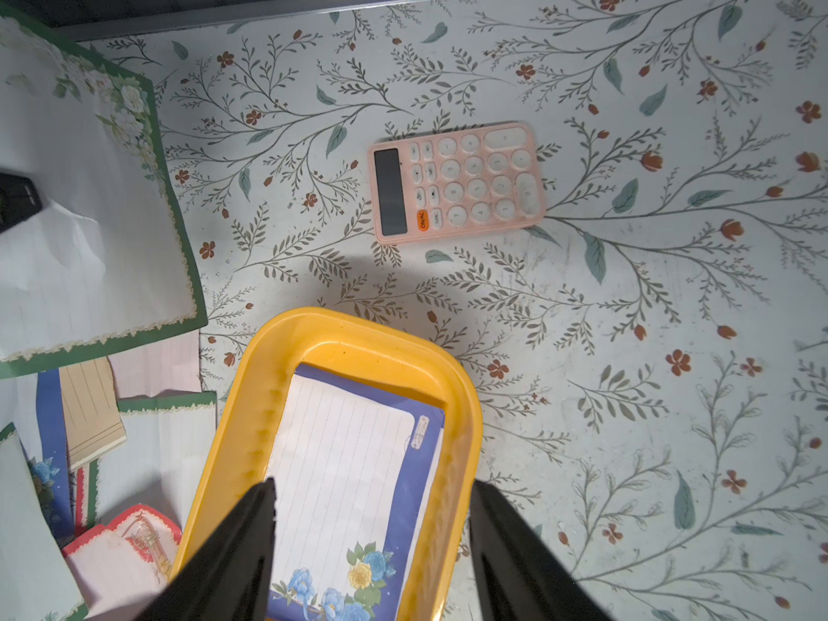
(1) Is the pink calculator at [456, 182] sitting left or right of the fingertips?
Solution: Right, judging by the image.
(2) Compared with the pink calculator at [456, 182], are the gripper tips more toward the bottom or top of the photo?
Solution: The gripper tips are nearer the bottom of the photo than the pink calculator at [456, 182].
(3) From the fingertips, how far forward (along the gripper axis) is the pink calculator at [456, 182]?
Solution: That'd be 24.1 cm.
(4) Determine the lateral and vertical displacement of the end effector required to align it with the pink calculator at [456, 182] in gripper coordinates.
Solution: You'd move 6.3 cm right and 4.3 cm up.
